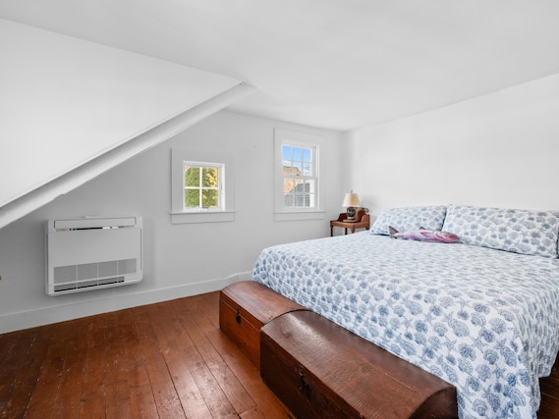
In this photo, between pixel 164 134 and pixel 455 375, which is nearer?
pixel 455 375

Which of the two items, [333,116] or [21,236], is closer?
[21,236]

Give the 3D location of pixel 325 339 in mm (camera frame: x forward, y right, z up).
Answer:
(1588, 261, -736)

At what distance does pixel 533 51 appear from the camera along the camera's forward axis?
2.11 metres

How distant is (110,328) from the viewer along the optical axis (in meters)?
2.46

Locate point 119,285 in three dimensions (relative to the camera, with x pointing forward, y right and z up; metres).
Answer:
(2.76, -1.60, -0.75)

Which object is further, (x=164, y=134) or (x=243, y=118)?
(x=243, y=118)

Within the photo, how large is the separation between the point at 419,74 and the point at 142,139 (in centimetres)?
239

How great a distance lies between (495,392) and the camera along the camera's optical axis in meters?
1.18

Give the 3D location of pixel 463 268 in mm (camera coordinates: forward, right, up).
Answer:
(1855, 1209, -389)

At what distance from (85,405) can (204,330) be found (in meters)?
0.99

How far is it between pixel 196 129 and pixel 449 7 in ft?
8.36

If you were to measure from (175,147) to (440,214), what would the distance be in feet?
10.0

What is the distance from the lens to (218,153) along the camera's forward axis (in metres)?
3.38

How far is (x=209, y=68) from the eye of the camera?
2.28m

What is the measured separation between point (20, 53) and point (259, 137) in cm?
245

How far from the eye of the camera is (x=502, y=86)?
2752 mm

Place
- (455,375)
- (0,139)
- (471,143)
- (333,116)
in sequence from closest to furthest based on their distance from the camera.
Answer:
1. (455,375)
2. (0,139)
3. (471,143)
4. (333,116)

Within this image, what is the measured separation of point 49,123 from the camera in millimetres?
1674

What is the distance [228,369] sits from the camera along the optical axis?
1.89m

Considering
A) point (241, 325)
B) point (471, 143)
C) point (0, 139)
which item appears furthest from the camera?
point (471, 143)

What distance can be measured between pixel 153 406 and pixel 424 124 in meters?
3.86

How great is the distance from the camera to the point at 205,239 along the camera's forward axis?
3365 mm
